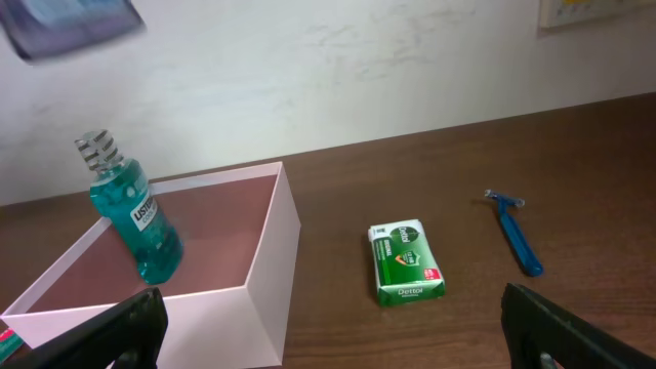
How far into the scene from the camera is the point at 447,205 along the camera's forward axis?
1.342 ft

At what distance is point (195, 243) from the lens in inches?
17.33

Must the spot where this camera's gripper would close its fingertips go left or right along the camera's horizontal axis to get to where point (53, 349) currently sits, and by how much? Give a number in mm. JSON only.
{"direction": "left", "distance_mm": 53}

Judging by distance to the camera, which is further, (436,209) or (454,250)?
(436,209)

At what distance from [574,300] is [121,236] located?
1.394 feet

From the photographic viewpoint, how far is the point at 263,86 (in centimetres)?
58.5

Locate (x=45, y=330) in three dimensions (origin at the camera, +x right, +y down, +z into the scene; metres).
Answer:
(-0.212, 0.112, 0.250)

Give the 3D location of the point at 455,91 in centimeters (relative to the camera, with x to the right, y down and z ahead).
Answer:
(23.0, -16.1, 58.4)

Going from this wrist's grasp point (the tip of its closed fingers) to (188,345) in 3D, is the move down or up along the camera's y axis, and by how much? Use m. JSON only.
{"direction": "down", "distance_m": 0.087}

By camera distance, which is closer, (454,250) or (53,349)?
(53,349)

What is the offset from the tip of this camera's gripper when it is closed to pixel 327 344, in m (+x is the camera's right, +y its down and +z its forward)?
(0.002, 0.099, 0.179)

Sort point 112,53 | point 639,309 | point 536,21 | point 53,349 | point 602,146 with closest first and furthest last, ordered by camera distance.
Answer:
point 53,349 < point 639,309 < point 602,146 < point 536,21 < point 112,53

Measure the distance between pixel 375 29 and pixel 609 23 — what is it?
0.37 metres

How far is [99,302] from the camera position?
325mm

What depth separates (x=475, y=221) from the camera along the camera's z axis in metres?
0.37

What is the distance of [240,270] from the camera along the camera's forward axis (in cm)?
37.6

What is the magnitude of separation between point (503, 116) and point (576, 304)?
0.43m

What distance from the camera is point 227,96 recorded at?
59.5 cm

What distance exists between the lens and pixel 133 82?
585mm

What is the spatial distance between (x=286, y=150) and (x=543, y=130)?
442 millimetres

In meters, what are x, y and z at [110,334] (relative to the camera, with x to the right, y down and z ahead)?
(-0.049, 0.034, 0.075)

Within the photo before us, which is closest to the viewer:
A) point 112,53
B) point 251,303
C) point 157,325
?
point 157,325

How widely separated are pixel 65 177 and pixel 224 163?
0.34 m

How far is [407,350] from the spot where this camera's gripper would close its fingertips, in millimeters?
199

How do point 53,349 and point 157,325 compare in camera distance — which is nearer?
point 53,349

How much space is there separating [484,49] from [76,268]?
2.063 feet

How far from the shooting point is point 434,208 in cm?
40.8
